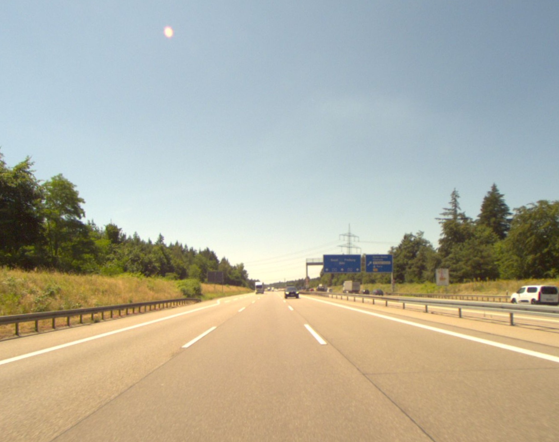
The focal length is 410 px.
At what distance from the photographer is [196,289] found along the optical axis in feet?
206

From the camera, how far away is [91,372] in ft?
26.3

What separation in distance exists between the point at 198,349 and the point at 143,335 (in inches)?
190

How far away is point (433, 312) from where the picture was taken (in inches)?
904

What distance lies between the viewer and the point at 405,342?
11194 millimetres

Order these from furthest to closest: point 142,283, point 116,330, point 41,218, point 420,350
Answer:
point 41,218, point 142,283, point 116,330, point 420,350

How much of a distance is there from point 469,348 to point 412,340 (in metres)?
1.83

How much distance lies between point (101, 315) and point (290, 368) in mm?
19622

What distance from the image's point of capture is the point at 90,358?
10.00m

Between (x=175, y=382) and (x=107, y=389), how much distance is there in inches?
44.7

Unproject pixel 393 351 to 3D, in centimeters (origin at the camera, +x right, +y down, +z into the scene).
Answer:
(282, 324, 979)

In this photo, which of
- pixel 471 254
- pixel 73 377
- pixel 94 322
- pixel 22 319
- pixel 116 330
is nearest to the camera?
pixel 73 377

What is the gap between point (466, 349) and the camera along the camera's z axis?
9.81m

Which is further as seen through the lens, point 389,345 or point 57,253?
point 57,253

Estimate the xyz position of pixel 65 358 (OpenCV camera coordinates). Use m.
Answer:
(-5.63, 3.60, 10.18)

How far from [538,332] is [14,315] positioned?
2068 centimetres

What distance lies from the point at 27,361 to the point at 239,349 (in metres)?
5.58

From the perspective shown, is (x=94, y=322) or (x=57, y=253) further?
(x=57, y=253)

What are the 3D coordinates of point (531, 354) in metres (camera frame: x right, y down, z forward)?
(5.65, 3.00, 8.93)

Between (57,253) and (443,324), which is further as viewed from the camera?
(57,253)

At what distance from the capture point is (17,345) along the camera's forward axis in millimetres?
13225

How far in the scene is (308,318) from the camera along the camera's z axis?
2092 cm

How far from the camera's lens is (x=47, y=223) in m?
49.0
